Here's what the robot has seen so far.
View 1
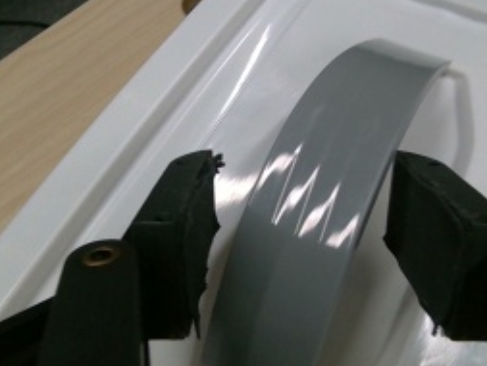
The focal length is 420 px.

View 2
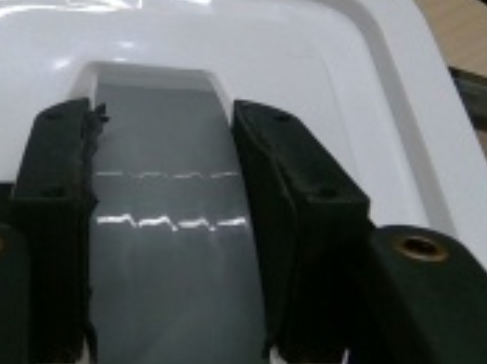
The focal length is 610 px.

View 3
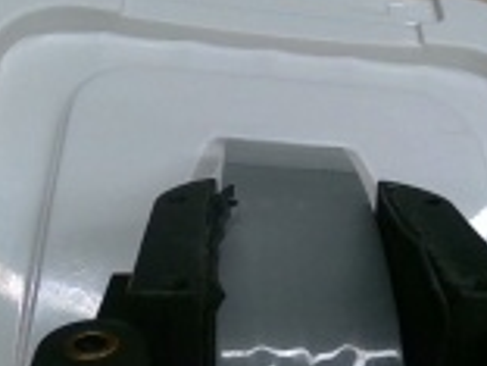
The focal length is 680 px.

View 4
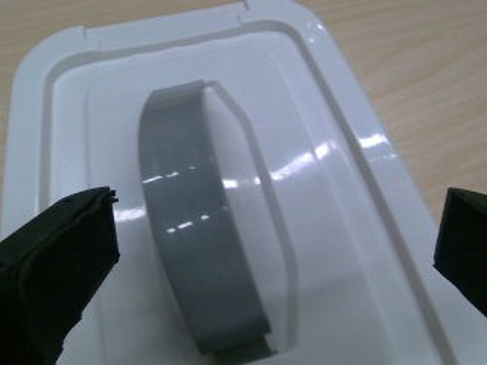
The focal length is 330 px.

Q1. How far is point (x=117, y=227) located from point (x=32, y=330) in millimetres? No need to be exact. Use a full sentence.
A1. The 3D distance between point (x=117, y=227) and point (x=32, y=330) comes to 89 millimetres.

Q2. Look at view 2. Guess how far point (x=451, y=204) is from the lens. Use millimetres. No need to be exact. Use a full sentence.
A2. From the lens, point (x=451, y=204) is about 154 millimetres away.

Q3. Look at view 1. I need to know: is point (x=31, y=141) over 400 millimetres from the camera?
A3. No

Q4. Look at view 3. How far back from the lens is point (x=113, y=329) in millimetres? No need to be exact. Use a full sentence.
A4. The camera is separated from point (x=113, y=329) by 74 millimetres.

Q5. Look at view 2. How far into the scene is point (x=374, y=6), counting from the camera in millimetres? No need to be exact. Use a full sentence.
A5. The camera depth at point (x=374, y=6) is 185 millimetres.

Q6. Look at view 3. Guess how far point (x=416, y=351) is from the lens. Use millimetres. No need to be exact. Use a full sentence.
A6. The distance between the camera and point (x=416, y=351) comes out to 84 millimetres.

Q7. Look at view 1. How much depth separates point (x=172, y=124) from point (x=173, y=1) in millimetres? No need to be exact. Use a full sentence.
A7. Along the optical axis, point (x=173, y=1) is offset behind point (x=172, y=124) by 87 millimetres.

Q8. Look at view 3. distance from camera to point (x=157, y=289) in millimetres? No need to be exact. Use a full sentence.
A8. The camera sees point (x=157, y=289) at a depth of 77 millimetres.

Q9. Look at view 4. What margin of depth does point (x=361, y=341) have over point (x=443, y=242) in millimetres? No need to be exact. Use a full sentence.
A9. Compared with point (x=443, y=242), point (x=361, y=341) is farther from the lens by 40 millimetres.

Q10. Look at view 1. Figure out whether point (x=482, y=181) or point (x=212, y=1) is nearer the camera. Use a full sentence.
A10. When point (x=212, y=1) and point (x=482, y=181) are compared by distance to the camera, the closer is point (x=482, y=181).

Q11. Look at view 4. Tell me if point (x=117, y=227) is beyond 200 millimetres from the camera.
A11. No

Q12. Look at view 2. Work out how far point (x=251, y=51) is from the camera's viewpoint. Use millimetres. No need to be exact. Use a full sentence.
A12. Point (x=251, y=51) is at a depth of 169 millimetres.

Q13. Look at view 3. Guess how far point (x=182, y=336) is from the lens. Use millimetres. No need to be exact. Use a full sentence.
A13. The camera is separated from point (x=182, y=336) by 76 millimetres.

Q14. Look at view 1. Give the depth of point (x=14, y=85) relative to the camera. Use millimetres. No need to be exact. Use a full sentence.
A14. In camera coordinates, point (x=14, y=85) has a depth of 324 millimetres.

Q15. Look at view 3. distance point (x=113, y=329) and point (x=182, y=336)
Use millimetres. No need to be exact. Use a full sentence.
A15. distance from point (x=113, y=329) to point (x=182, y=336) is roughly 8 millimetres

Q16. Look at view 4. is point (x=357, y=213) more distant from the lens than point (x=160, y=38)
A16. No

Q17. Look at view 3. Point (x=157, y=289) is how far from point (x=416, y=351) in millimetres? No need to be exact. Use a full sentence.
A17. A string stretched from point (x=416, y=351) to point (x=157, y=289) would measure 34 millimetres.

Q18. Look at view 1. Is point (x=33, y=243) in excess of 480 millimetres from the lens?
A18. No

